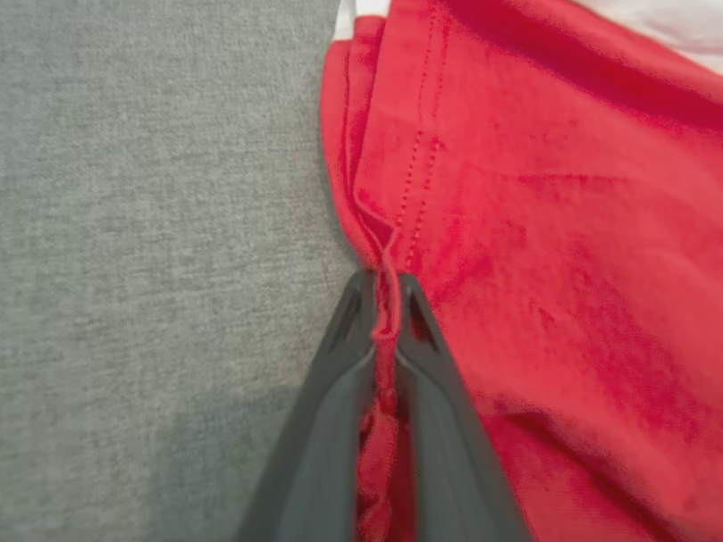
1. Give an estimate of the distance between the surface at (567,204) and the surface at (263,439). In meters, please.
0.087 m
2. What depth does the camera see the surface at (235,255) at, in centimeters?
9.6 cm
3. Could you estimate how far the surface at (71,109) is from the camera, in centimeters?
10.3 cm
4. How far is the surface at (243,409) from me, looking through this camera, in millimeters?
85 mm
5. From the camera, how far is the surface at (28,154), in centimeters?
9.7 cm
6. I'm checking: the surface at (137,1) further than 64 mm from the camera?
yes
